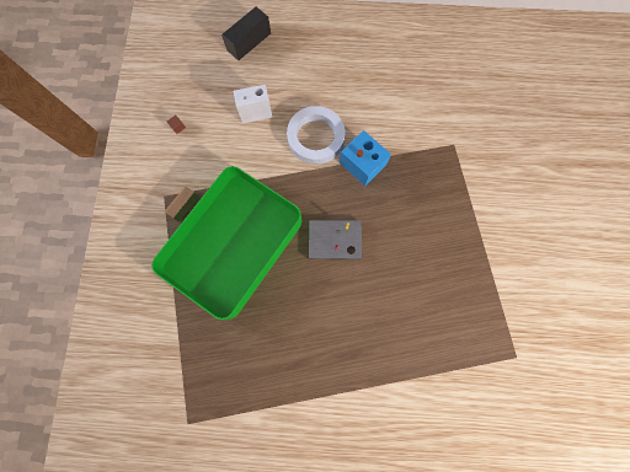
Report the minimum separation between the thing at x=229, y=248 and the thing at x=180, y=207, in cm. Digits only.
2.7
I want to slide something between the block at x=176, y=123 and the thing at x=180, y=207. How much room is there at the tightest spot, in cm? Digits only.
12.3
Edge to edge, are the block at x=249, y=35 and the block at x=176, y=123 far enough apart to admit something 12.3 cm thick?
Yes
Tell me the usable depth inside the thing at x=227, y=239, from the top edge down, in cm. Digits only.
4.5
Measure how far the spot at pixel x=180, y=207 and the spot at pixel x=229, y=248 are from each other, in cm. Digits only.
11.7
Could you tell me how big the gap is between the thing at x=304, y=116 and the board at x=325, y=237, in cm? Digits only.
11.8
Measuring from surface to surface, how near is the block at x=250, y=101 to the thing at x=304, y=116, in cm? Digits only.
4.3
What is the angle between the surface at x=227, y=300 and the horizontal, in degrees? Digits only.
0
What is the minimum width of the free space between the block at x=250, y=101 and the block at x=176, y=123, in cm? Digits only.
11.3
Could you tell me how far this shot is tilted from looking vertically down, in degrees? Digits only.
12
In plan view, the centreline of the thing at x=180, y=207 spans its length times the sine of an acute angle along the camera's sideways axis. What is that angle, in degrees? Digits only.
35
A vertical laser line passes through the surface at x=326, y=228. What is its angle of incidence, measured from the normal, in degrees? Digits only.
0
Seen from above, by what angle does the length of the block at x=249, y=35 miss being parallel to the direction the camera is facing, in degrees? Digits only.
45
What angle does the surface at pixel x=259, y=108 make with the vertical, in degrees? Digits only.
0
